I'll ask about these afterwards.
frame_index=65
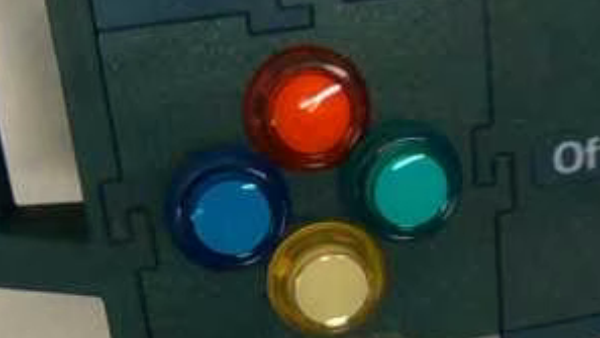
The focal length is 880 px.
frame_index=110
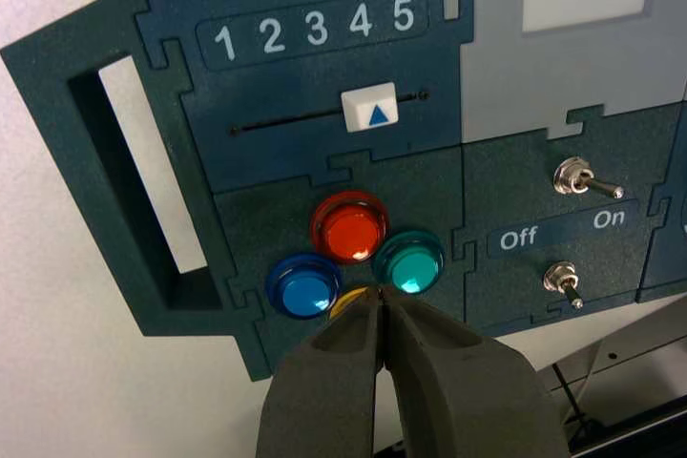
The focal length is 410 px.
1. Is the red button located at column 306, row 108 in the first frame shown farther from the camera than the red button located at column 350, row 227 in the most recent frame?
Yes
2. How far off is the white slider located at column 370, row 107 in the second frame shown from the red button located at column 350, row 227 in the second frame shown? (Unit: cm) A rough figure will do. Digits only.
5
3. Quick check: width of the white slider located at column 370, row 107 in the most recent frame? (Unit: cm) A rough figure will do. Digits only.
2
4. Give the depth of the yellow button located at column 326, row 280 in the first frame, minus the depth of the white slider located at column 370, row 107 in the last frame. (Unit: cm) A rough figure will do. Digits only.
10
